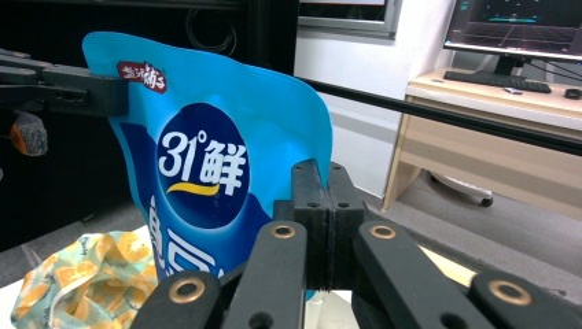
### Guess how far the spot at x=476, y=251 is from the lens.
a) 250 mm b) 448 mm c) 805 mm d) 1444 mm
d

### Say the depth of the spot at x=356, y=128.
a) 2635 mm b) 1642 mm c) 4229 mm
b

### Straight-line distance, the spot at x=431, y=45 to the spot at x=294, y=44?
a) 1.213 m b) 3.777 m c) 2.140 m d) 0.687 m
d

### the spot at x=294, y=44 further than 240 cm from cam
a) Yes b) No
b

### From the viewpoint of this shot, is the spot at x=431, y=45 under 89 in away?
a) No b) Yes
b

